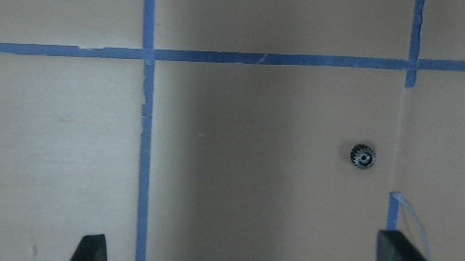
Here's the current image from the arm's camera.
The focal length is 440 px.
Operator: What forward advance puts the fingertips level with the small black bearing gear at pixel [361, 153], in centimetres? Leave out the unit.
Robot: 25.2
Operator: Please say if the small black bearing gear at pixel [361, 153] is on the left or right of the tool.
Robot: right
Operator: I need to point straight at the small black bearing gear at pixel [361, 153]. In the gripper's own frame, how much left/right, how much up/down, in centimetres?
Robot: 13.3 right; 3.7 down
